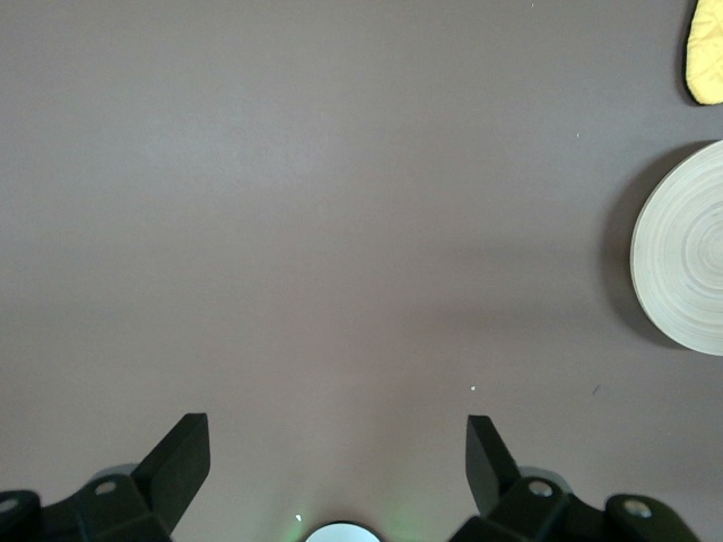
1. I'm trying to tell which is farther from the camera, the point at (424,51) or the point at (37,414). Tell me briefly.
That's the point at (37,414).
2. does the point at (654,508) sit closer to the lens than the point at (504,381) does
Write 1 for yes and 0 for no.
1
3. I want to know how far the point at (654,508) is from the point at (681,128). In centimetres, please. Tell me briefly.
~67.3 cm
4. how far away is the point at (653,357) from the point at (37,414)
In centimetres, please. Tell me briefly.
Approximately 97.3 cm.
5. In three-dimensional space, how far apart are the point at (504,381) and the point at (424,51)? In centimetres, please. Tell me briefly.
Somewhere around 48.9 cm.
